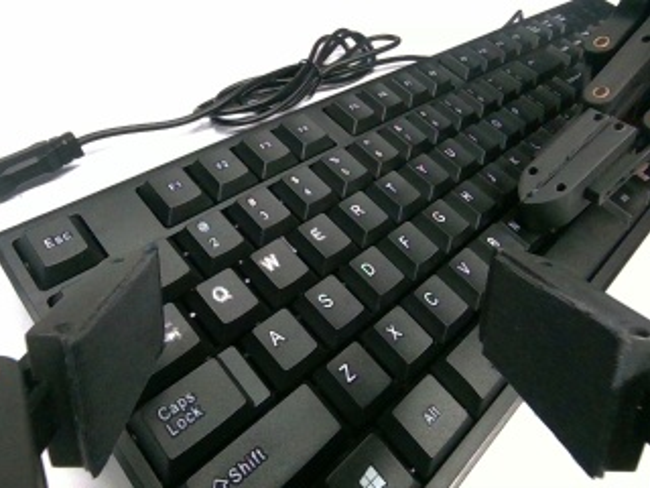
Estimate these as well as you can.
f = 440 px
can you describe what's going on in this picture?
a black keyboard lies at an angle on a white surface, with its cable bundled up behind it. dark gripper fingers reach in from the left and right, and another dark mechanical part sits over the far right side of the keys.
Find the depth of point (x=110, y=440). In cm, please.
~6.8 centimeters
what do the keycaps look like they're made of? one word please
plastic
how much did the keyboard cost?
can't tell from the photo
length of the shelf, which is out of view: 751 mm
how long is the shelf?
751 mm
